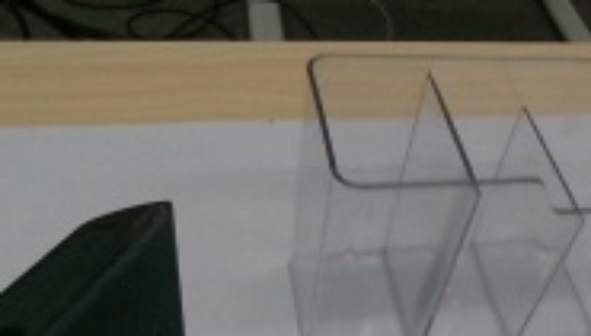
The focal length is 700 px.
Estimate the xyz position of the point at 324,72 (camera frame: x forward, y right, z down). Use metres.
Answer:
(0.232, 0.010, -0.031)

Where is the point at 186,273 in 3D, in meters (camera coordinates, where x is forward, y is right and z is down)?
(0.293, -0.044, 0.044)

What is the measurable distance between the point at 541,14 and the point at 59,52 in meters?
1.497

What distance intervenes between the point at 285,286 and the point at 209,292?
3.1cm

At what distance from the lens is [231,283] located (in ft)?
0.952

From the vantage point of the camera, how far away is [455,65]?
0.773ft

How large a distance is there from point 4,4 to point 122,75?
1.290 m

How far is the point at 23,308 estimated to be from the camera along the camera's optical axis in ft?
0.247

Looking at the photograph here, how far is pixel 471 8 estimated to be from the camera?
168.0 cm

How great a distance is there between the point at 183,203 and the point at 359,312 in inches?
4.28

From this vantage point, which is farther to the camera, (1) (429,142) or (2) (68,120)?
(2) (68,120)

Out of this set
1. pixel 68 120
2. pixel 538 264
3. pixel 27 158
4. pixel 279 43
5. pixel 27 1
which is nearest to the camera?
pixel 538 264

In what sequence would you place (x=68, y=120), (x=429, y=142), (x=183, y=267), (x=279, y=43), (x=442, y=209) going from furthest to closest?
(x=279, y=43), (x=68, y=120), (x=183, y=267), (x=429, y=142), (x=442, y=209)

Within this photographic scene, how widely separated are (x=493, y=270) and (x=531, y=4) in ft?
5.356

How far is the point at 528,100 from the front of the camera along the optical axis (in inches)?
9.74

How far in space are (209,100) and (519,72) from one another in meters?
0.207

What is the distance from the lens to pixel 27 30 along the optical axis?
1509 mm

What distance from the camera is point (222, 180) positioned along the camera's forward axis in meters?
0.332

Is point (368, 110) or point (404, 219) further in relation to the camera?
point (368, 110)

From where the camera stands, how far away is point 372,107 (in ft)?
0.806

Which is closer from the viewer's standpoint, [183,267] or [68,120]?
[183,267]

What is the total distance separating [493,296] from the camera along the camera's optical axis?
0.244 metres

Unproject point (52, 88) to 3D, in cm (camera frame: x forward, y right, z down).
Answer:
(40.3, -12.8, -4.2)
